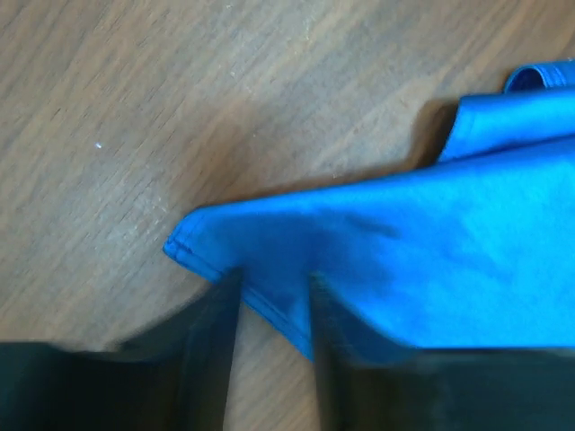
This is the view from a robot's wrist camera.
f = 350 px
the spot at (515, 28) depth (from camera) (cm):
14.8
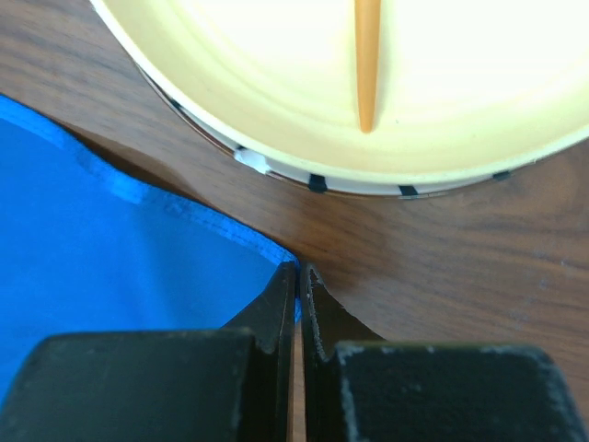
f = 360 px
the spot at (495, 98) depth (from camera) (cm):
11.0
